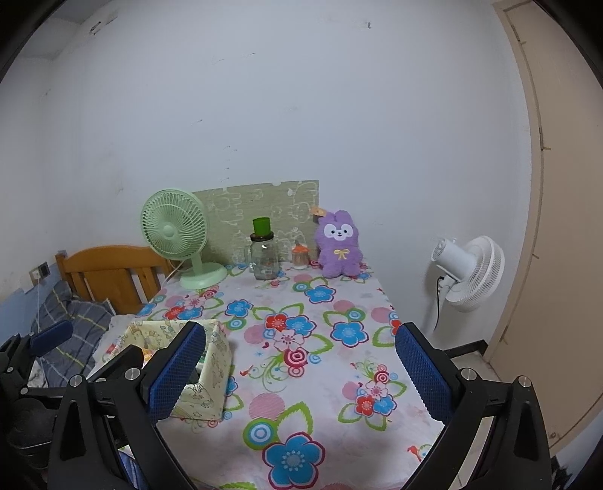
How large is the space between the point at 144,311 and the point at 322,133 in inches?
31.10

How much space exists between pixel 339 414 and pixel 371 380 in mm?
88

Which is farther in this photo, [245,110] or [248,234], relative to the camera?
[248,234]

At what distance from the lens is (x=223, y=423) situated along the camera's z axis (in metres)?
0.279

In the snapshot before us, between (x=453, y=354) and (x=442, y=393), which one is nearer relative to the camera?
(x=442, y=393)

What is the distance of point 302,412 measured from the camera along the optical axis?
30.3 centimetres

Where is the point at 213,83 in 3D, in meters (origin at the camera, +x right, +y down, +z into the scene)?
(-0.301, -0.608, 0.596)

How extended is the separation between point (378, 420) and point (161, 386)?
13.02 inches

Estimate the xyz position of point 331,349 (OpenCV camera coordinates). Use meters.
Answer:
(0.063, 0.180, 0.429)

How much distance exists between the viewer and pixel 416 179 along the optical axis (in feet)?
2.395

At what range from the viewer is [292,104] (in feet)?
2.105

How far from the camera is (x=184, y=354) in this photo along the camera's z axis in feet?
0.292

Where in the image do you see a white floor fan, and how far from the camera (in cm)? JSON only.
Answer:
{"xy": [467, 271], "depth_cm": 64.3}

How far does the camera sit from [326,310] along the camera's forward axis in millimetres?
555

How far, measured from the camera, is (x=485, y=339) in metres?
1.059

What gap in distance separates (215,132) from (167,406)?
0.813 m

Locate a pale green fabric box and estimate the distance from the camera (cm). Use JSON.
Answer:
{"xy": [214, 366], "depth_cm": 30.3}

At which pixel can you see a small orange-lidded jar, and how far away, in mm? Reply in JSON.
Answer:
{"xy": [300, 256], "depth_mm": 755}

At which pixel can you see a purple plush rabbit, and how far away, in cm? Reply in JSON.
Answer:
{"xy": [339, 245], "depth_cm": 69.6}

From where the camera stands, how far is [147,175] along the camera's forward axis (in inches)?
28.16

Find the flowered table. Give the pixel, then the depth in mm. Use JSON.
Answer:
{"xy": [309, 377], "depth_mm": 368}

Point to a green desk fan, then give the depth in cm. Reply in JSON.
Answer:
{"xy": [176, 234], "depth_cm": 57.1}

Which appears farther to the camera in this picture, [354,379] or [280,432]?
[354,379]
